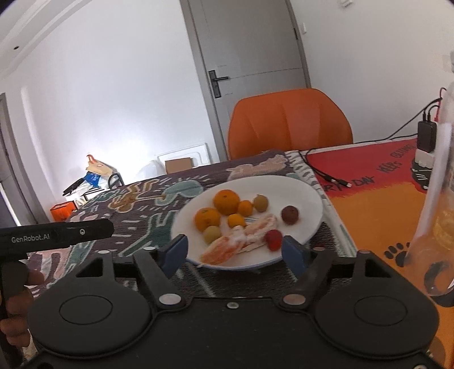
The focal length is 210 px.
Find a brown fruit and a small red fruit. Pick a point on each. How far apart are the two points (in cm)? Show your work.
Brown fruit: pixel (290, 215), depth ~ 27.7 cm
Small red fruit: pixel (273, 239), depth ~ 24.3 cm
Difference across the image ~ 3.8 cm
Depth difference = 27.7 - 24.3 = 3.4 cm
Distance = sqrt(difference across the image**2 + depth difference**2) = sqrt(3.8**2 + 3.4**2) = 5.1 cm
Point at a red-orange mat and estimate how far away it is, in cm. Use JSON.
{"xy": [380, 193], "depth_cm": 31.0}
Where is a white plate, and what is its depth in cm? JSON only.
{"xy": [308, 193], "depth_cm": 29.3}
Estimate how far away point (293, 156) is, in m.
0.516
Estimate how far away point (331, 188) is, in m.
0.362
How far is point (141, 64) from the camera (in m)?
1.477
